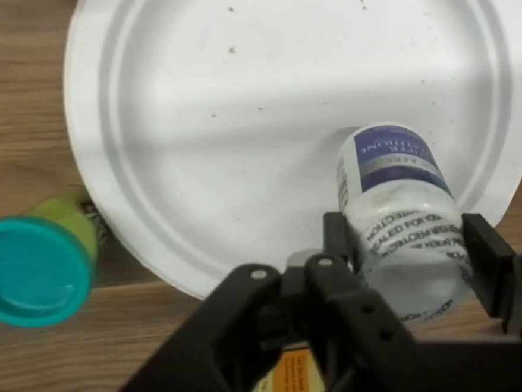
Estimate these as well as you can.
(1) Which of the bottle @ (x=402, y=216) or the shiny plastic teal tub @ (x=26, y=270) is the shorter distance from the camera?
Solution: It's the bottle.
(2) How far is the plate @ (x=287, y=71) from me, looking through this camera? A rough figure will do.
Solution: That's 21 cm.
(3) How far is the plate @ (x=287, y=71) located from the shiny plastic teal tub @ (x=26, y=270)? A rough figure will do.
Solution: It's about 14 cm.
